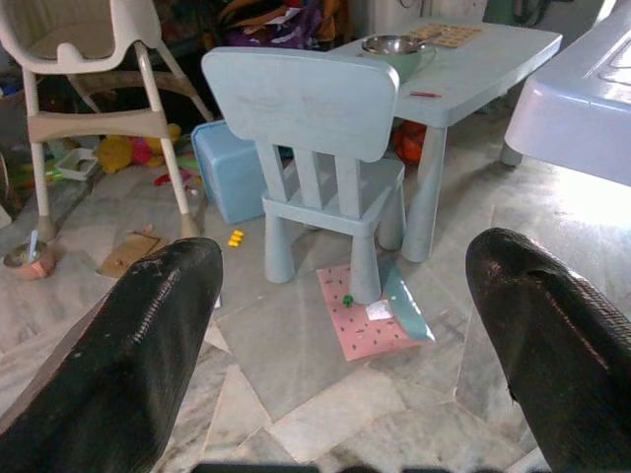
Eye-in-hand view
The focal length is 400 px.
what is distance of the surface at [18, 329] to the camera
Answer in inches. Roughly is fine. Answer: 42
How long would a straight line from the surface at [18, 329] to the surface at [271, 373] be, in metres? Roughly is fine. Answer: 0.71
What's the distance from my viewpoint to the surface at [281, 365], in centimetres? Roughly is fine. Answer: 95
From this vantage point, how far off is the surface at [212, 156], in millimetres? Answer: 1141
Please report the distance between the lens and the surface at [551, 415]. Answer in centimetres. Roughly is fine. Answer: 7
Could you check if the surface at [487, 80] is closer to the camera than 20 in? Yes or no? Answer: no
